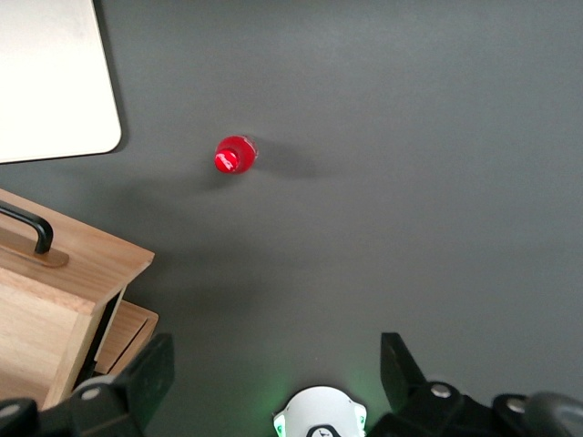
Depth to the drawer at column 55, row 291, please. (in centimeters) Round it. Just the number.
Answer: 30
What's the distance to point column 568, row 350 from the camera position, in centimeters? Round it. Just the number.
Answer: 73
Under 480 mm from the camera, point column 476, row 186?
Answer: Nope.
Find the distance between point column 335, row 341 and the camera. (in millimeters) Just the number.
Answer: 690
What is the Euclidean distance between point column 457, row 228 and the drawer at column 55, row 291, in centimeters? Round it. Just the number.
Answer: 61
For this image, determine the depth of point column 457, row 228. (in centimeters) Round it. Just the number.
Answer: 64
